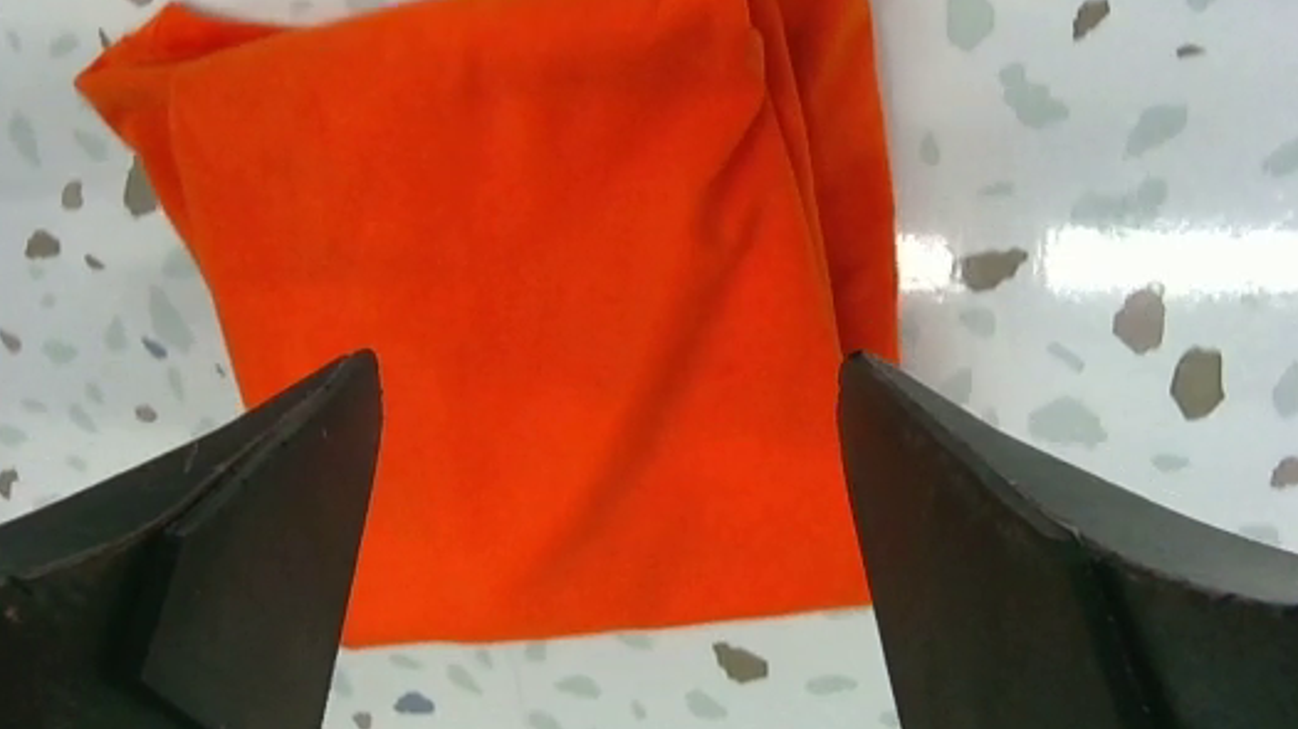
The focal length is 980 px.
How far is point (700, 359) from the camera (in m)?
0.244
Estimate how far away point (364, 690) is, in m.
0.389
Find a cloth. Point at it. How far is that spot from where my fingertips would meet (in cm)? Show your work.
Where the fingertips would meet: at (606, 377), depth ~ 14.9 cm
Cloth: at (582, 184), depth ~ 23.0 cm
Forward = object depth - fingertip depth = 23.0 - 14.9 = 8.1 cm
Right of the fingertips ~ -0.6 cm
Down from the fingertips ~ -3.6 cm
Distance = sqrt(forward**2 + right**2 + down**2) = sqrt(8.1**2 + (-0.6)**2 + (-3.6)**2) = 8.9 cm
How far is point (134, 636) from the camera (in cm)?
7.4
